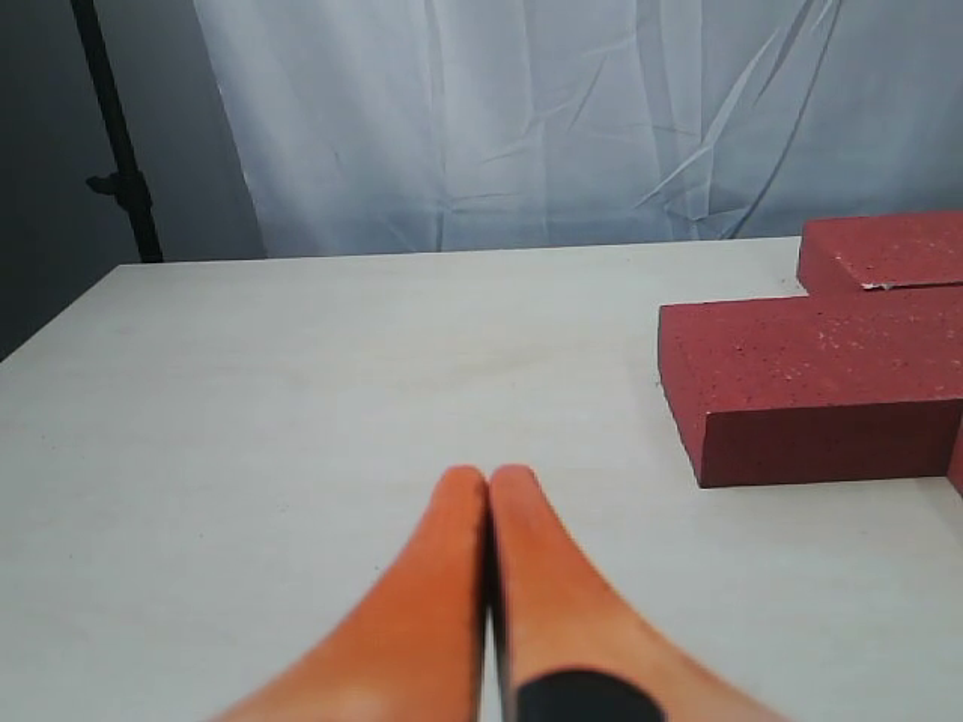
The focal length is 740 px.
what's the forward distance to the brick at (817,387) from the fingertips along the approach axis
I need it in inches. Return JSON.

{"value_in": 9.6}

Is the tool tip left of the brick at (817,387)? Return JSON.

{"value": true}

